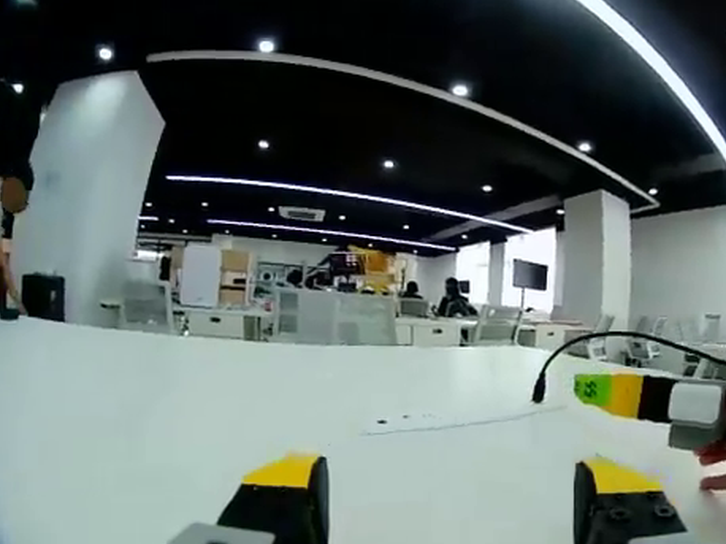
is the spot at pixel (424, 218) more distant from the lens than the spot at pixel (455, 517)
yep

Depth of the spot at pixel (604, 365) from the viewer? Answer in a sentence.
I'd say 0.71 metres.

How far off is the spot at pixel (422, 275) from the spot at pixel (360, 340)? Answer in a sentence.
My estimate is 5.10 metres.

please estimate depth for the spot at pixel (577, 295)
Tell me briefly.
Around 3.70 metres.

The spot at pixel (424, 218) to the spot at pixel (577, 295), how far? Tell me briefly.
Roughly 2.97 metres in a straight line.

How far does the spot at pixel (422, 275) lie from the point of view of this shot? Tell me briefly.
Depth: 6.43 metres.

